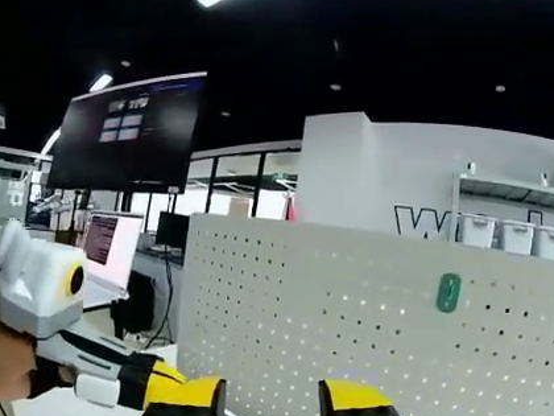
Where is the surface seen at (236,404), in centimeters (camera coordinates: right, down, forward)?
(-7.0, 34.5, 40.1)

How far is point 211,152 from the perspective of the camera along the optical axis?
5.13 meters

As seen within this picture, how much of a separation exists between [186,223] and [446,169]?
2747mm

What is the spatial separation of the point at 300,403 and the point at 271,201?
385.1 centimetres

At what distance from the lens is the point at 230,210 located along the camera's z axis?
182.36 inches

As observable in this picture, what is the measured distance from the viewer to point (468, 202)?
2172 millimetres

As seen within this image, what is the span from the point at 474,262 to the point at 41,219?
5117 millimetres

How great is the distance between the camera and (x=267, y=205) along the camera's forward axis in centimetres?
418.7

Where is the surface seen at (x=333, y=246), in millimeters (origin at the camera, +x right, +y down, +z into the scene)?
(74, 49, 358)

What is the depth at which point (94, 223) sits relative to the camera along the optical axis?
2.780 feet

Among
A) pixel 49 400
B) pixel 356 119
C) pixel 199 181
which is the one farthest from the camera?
pixel 199 181

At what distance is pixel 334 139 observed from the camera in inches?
117.07

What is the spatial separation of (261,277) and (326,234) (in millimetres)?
125

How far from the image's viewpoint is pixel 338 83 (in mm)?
2514

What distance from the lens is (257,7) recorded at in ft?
6.38

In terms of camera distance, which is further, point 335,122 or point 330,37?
point 335,122

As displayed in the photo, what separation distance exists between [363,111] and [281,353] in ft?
10.16

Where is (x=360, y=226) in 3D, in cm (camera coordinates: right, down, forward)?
(81.9, 16.7, 265.0)

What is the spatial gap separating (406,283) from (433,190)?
257.1cm

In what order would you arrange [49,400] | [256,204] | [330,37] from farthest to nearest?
1. [256,204]
2. [330,37]
3. [49,400]

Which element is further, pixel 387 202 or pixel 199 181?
pixel 199 181

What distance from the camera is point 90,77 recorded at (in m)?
2.63

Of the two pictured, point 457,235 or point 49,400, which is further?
point 457,235
